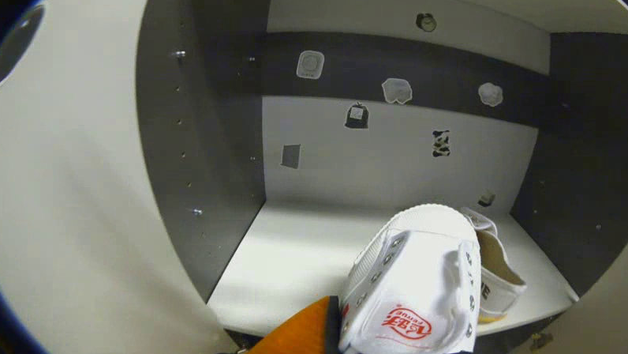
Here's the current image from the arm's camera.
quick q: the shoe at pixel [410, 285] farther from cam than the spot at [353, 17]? no
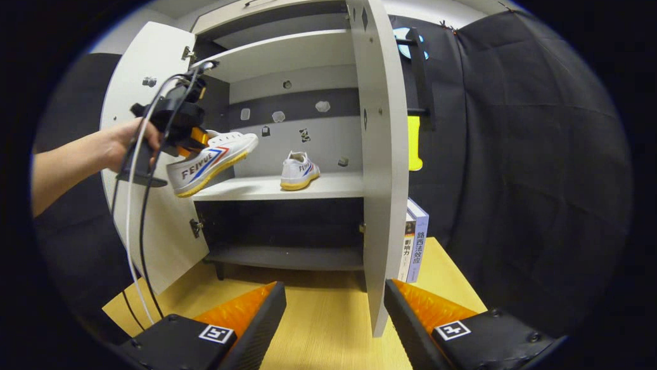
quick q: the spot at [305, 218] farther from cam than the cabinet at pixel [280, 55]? yes
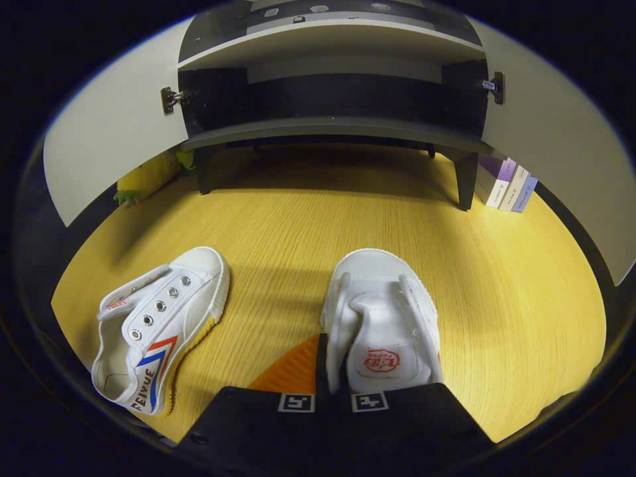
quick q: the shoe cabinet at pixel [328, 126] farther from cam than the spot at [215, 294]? yes
